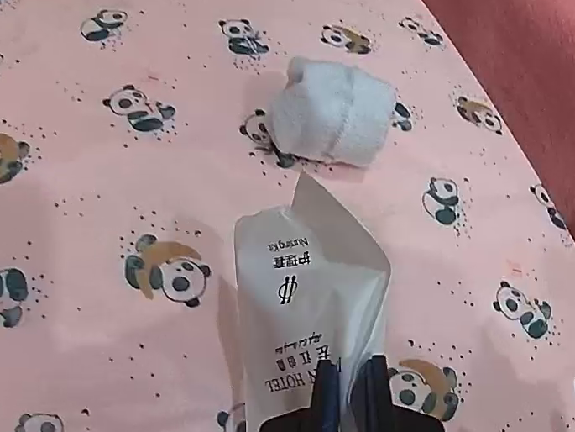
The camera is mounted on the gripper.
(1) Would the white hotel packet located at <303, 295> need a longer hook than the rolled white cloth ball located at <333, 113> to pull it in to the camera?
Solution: no
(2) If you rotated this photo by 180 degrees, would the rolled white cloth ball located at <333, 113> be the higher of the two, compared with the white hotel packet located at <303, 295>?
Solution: no
